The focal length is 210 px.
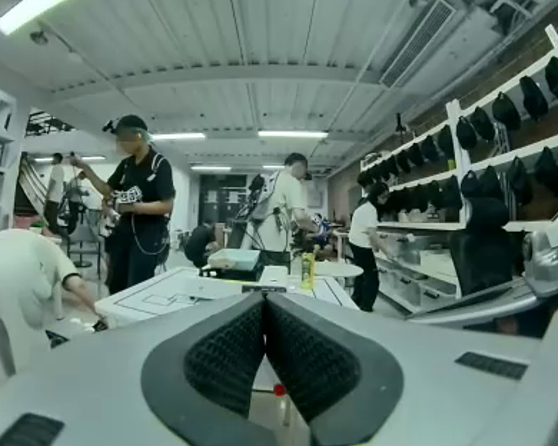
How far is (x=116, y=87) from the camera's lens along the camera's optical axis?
87.53 inches

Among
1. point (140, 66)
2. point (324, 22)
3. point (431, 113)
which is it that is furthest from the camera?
point (431, 113)

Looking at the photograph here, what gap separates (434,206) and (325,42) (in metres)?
2.145

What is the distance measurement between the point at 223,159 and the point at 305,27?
382.6 centimetres

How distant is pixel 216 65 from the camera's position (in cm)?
229.6

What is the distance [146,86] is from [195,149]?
2646 mm

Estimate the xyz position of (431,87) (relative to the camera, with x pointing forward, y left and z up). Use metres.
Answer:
(2.179, -2.041, 1.676)

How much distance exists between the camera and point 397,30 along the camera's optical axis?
1640 mm

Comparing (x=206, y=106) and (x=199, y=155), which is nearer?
(x=206, y=106)

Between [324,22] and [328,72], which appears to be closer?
[324,22]

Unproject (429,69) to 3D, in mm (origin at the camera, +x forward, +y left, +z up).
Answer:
(1827, -1779, 1674)

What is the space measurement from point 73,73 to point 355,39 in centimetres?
392.8

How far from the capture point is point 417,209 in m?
2.217

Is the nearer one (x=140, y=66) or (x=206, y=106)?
(x=140, y=66)

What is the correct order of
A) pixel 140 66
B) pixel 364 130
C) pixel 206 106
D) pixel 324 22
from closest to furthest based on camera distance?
pixel 324 22
pixel 140 66
pixel 206 106
pixel 364 130

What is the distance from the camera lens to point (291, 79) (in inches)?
92.11

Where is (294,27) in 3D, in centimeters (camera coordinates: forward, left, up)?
(172.9, -19.7, 204.1)

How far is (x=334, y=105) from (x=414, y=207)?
2.339 metres

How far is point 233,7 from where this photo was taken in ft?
4.691

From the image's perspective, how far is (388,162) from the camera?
259.7cm

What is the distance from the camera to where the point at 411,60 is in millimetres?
1760

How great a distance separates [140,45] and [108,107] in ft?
6.578

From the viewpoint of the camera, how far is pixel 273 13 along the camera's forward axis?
1.535m
